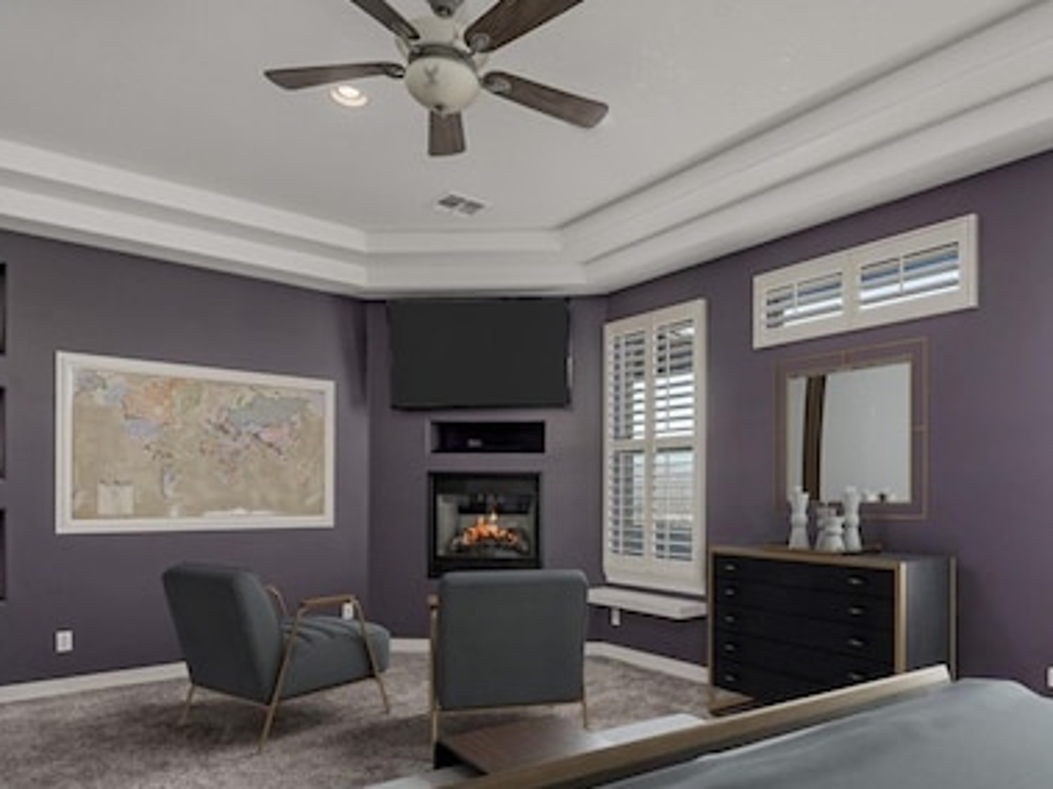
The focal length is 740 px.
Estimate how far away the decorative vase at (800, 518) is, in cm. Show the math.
Edges: (799, 487), (799, 550)
Actual size ≈ 35.5 cm
Size in pixels = 550 − 487 = 63 px
Distance from the camera = focal length × actual size ÷ size in pixels = 740 × 35.5 ÷ 63 = 417.0 cm
